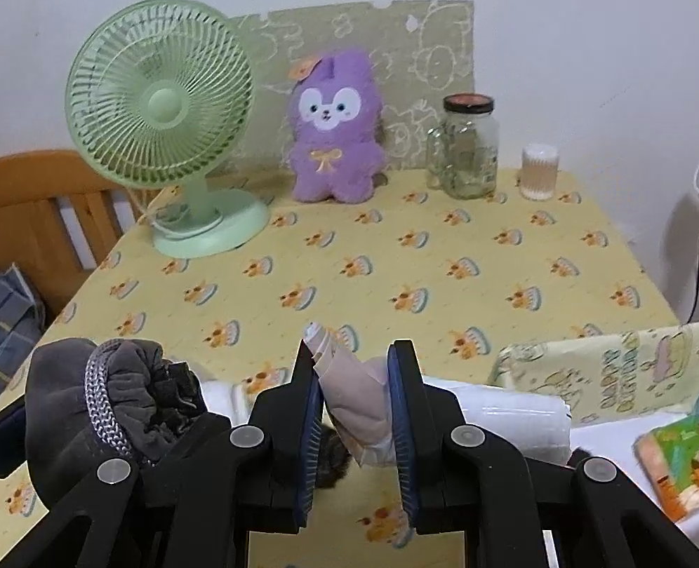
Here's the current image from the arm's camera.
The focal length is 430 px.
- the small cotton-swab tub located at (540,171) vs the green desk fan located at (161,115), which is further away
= small cotton-swab tub
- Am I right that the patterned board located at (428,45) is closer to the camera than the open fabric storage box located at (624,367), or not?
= no
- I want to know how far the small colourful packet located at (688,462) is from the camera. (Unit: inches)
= 8.0
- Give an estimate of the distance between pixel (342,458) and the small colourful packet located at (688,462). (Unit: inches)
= 9.5
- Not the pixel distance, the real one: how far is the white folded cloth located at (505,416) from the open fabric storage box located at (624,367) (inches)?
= 7.5
